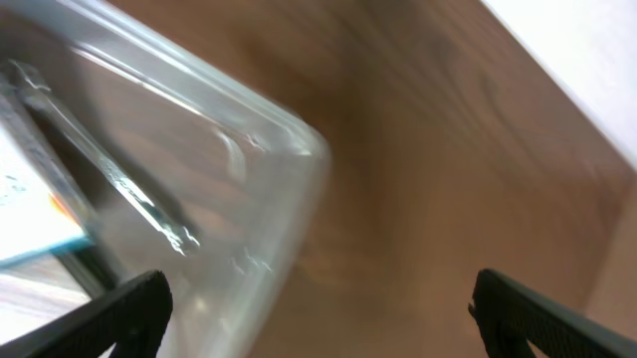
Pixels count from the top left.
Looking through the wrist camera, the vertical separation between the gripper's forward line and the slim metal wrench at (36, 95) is 3 cm up.
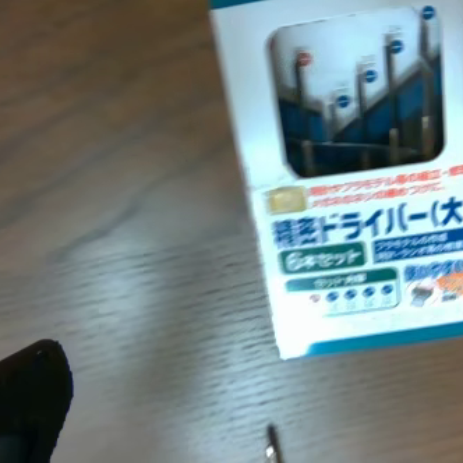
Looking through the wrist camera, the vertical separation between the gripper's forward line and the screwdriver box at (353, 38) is 6 cm up.
